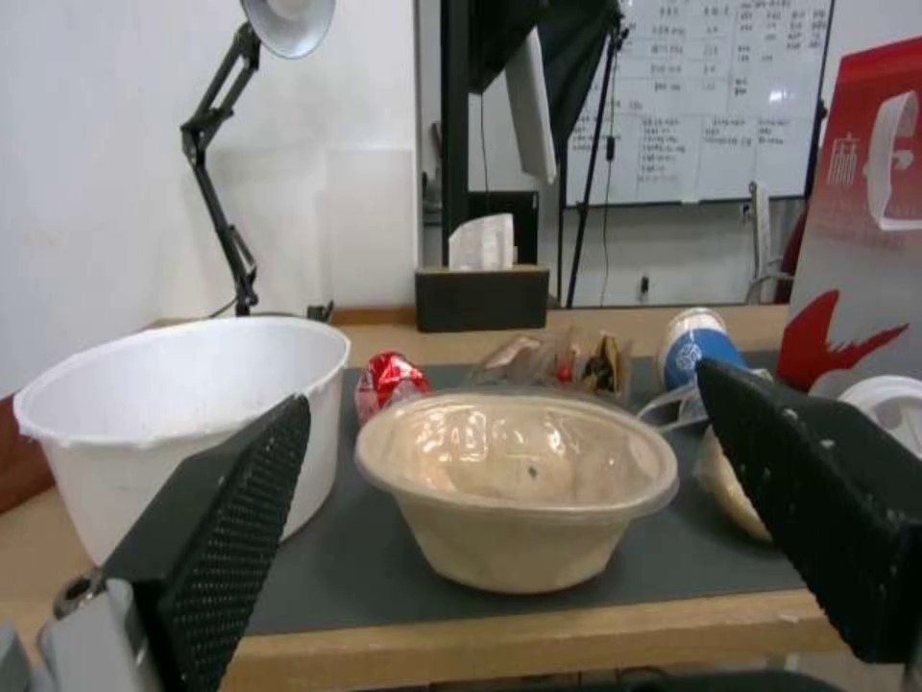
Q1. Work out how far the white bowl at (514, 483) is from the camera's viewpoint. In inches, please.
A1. Approx. 14.0 in

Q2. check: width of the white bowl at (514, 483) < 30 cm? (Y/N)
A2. Y

